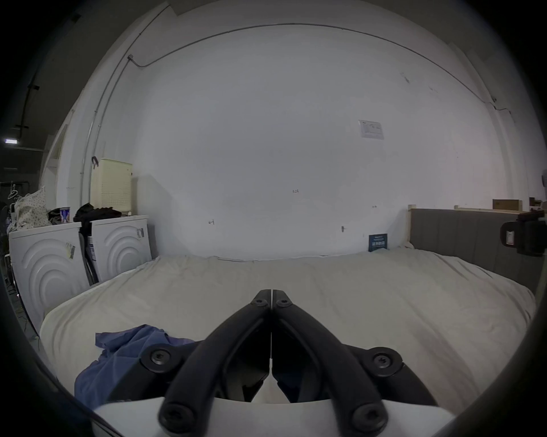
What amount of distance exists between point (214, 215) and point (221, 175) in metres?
0.315

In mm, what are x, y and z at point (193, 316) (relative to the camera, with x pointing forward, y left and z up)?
(428, 264, -320)

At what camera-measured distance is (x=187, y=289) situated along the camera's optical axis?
0.613 meters

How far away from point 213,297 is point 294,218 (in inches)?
30.27

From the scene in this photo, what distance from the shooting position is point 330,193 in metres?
1.121

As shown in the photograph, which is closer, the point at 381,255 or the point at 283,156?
the point at 381,255

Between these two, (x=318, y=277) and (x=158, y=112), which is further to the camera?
(x=158, y=112)

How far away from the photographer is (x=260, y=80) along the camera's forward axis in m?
1.078

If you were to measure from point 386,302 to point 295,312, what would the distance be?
1.889 ft

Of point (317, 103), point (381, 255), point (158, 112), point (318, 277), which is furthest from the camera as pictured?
point (158, 112)

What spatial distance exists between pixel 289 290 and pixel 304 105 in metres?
1.302

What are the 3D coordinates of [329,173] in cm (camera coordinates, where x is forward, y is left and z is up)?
(111.1, -40.8, 33.4)

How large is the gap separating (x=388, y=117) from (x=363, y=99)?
10.91 inches

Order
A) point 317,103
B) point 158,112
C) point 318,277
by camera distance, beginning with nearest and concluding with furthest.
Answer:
point 318,277 < point 317,103 < point 158,112

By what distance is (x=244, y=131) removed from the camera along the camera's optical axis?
113.3 cm

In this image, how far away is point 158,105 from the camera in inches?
46.05

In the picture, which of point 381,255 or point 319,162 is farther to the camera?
point 319,162

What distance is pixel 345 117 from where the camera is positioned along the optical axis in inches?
41.79

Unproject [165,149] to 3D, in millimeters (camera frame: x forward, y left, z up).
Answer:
(1200, 1010, 648)

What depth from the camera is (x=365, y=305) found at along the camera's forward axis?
1.469 ft

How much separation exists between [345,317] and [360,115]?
1429 mm

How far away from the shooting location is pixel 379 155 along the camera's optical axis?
3.493 feet

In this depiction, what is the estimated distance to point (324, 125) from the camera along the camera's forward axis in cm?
108.2
